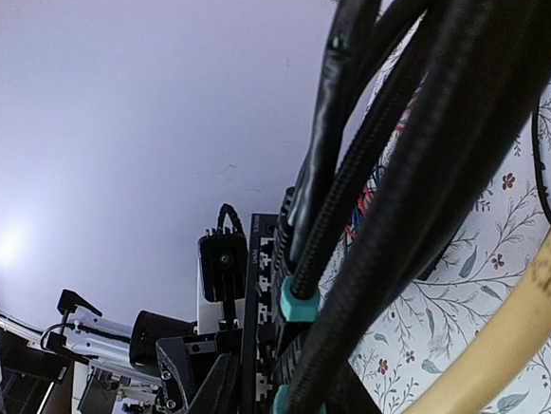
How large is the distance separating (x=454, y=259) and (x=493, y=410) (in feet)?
0.52

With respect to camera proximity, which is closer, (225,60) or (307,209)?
(307,209)

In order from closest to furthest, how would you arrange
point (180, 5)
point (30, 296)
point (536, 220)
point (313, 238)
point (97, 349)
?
point (313, 238)
point (536, 220)
point (97, 349)
point (180, 5)
point (30, 296)

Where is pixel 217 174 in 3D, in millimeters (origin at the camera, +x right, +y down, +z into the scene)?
(-119, -67, 656)

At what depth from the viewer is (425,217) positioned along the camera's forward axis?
0.04 m

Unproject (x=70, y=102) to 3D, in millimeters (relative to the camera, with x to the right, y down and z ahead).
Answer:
(-426, -215, 554)

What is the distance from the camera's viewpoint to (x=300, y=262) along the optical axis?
0.07 meters

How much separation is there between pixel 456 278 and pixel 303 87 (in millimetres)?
498

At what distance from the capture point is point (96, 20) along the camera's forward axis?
52.3 centimetres

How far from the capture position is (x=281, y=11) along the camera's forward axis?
59.6cm

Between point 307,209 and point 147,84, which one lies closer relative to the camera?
point 307,209

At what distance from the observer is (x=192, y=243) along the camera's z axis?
26.71 inches

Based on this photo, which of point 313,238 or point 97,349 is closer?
point 313,238

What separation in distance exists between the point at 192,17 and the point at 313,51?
0.27 m

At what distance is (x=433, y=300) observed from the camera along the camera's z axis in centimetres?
30.8

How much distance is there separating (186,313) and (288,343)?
2.318ft

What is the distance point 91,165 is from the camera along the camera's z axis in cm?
59.6

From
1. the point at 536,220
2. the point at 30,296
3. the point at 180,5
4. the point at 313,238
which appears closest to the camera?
the point at 313,238

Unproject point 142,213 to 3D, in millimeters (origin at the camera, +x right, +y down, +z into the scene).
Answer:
(-279, 14, 643)

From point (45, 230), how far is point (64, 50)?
15.58 inches

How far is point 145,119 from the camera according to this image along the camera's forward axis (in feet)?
1.96

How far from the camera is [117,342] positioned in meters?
0.35

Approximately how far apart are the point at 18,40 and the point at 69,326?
61.4cm
